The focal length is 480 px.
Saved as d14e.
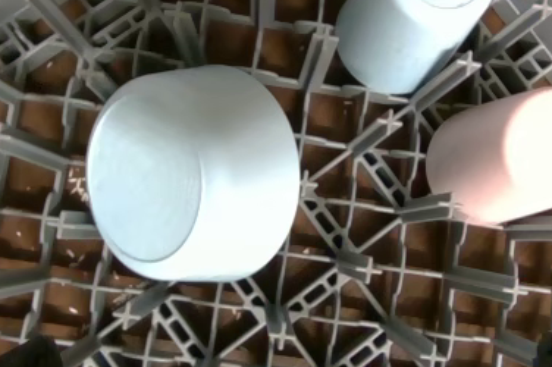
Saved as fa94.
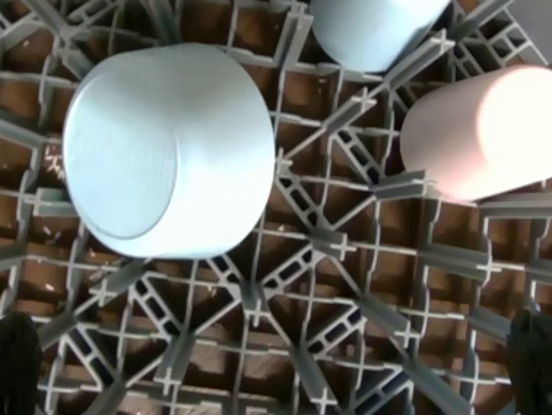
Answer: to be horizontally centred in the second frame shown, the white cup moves right.
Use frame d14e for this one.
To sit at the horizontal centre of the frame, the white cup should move right.
